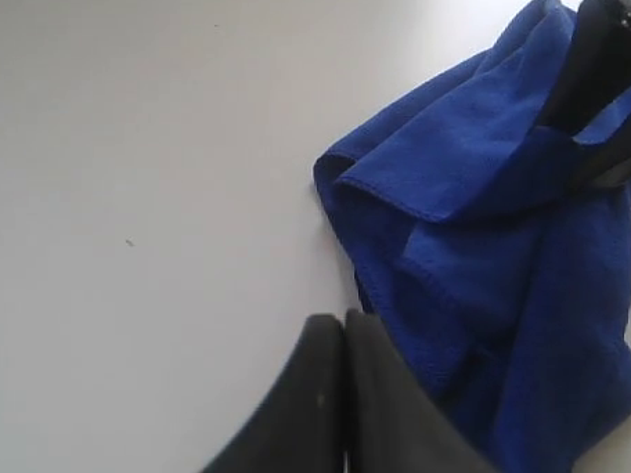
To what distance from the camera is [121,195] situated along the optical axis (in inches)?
14.84

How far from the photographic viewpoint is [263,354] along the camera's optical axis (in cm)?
31.4

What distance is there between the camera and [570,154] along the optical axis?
0.307m

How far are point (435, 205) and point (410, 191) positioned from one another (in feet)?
0.057

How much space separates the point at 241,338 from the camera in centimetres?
31.9

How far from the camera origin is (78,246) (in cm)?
35.3

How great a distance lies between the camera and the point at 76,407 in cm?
29.7

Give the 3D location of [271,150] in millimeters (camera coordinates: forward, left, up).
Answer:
(403, 26, 51)

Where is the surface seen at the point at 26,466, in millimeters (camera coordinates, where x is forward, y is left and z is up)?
(281, 113, -89)

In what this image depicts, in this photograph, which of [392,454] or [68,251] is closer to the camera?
[392,454]

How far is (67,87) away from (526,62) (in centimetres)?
28.9

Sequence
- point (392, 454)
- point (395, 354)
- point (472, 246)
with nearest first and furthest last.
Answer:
1. point (392, 454)
2. point (395, 354)
3. point (472, 246)

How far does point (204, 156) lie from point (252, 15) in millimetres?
156

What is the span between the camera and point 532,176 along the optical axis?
1.047ft

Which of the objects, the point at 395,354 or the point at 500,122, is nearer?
the point at 395,354

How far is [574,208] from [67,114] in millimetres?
301

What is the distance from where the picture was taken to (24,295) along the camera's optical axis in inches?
13.12

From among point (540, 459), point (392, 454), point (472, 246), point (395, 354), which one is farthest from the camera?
point (472, 246)

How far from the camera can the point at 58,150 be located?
40.0cm

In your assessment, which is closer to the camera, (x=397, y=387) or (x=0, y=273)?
(x=397, y=387)

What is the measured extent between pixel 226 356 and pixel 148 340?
3.7 cm

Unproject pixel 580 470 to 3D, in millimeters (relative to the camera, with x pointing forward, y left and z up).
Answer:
(280, -106, -93)

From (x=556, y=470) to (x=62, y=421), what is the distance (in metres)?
0.196
